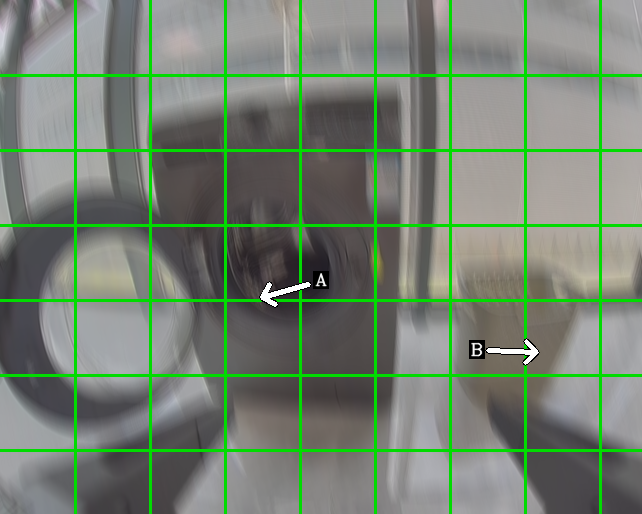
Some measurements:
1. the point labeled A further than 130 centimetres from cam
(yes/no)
no
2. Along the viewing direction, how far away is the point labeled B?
roughly 63.0 centimetres
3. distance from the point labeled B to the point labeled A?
roughly 80.2 centimetres
